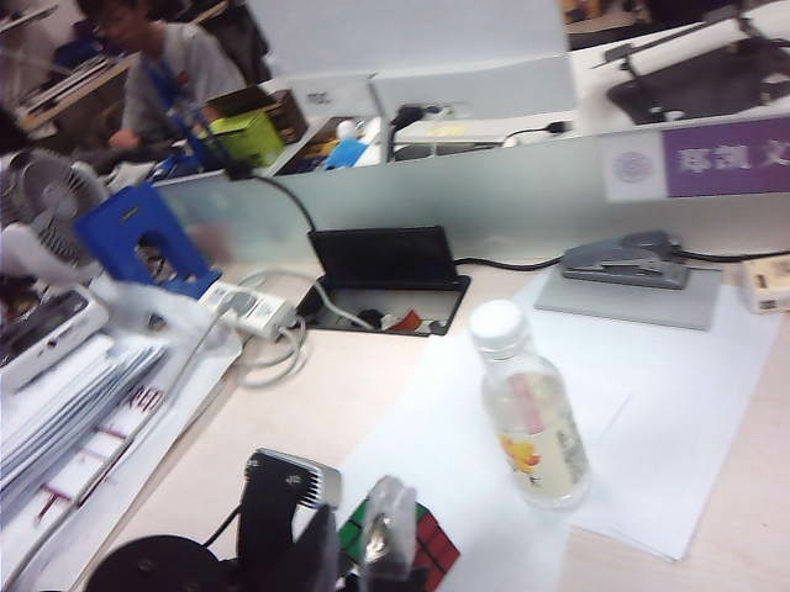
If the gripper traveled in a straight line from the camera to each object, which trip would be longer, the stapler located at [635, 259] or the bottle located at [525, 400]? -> The stapler.
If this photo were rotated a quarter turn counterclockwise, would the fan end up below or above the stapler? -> Below.
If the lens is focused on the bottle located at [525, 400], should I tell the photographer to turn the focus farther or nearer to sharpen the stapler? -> Farther.
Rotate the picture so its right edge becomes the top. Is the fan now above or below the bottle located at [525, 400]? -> Below.
